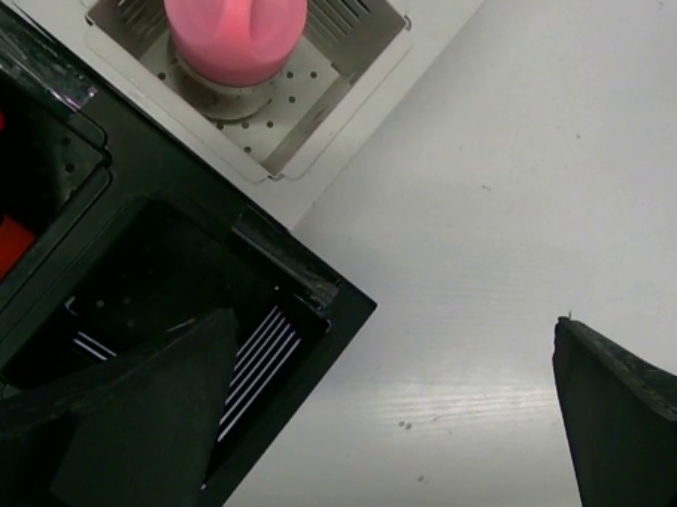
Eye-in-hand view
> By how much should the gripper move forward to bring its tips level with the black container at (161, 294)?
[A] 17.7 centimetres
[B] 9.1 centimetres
[B] 9.1 centimetres
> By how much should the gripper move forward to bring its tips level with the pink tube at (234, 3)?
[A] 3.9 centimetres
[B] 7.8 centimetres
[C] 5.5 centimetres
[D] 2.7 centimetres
[B] 7.8 centimetres
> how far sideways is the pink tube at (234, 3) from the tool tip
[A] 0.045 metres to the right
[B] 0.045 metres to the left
[B] 0.045 metres to the left
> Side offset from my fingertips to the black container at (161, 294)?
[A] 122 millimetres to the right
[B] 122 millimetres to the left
[B] 122 millimetres to the left
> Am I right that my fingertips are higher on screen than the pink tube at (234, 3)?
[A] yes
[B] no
[B] no
